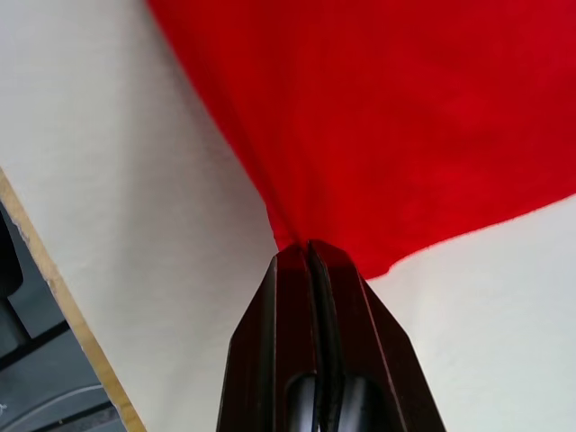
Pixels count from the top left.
<question>What's the range from the camera to the surface at (141, 26)? A rough figure will do. Answer in a sentence.</question>
<answer>Judging by eye, the surface at (141, 26) is 108 mm from the camera.</answer>
<question>What is the depth value of the surface at (177, 141)? A rough figure will do. Answer in a sentence.</question>
<answer>The surface at (177, 141) lies at roughly 116 mm from the camera.</answer>
<question>How far into the scene is the surface at (54, 266), counting from the camera? A rough figure will do. Answer in a sentence.</question>
<answer>From the lens, the surface at (54, 266) is about 119 mm away.</answer>
<question>The surface at (526, 74) is how far from the camera? A rough figure will do. Answer in a sentence.</question>
<answer>The z-distance from the camera to the surface at (526, 74) is 141 mm.</answer>
<question>I want to know how far the surface at (96, 222) is from the camera. A rough figure will do. Tell me briefly.</question>
<answer>The camera depth at the surface at (96, 222) is 114 mm.</answer>
<question>Can you tell how far the surface at (107, 72) is from the camera? A rough figure will do. Answer in a sentence.</question>
<answer>The camera is separated from the surface at (107, 72) by 109 mm.</answer>
<question>What's the spatial distance between the surface at (54, 266) and the surface at (141, 26)? A rough figure will do. Answer in a sentence.</question>
<answer>The 3D distance between the surface at (54, 266) and the surface at (141, 26) comes to 84 mm.</answer>
